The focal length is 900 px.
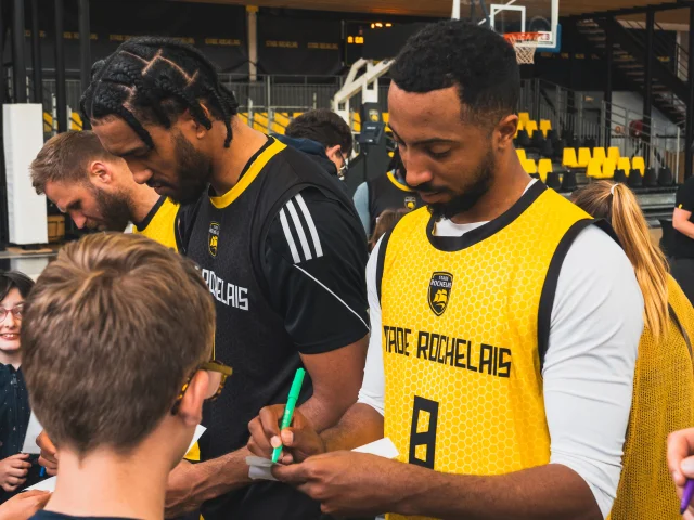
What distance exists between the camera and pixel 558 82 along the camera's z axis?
21797 mm

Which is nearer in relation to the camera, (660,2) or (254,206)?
(254,206)

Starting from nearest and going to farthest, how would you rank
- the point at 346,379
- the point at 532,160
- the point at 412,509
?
the point at 412,509, the point at 346,379, the point at 532,160

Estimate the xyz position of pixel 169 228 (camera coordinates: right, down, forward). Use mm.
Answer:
(-565, -102, 2854)

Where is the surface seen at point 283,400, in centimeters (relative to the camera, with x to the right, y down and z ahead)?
(-15, 33, 212)

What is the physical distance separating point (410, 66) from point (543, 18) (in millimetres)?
13501

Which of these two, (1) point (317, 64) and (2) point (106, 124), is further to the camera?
(1) point (317, 64)

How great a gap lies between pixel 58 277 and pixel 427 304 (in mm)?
716

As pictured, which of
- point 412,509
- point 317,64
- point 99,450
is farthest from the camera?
point 317,64

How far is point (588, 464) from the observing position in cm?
151

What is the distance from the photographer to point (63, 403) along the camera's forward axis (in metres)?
1.27

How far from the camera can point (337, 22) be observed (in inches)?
754

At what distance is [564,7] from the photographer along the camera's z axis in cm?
1894

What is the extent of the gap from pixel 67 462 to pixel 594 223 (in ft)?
3.18

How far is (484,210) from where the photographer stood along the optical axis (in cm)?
170

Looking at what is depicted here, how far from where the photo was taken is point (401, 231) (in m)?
1.86

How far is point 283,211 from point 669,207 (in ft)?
48.6

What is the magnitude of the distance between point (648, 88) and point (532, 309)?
19.3 metres

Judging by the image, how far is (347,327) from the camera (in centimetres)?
204

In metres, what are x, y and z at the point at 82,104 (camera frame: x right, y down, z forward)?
(-0.68, -0.40, 2.32)

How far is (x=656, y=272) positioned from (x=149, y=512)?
159 cm

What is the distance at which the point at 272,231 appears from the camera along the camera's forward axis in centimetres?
202

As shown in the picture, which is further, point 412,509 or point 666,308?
point 666,308
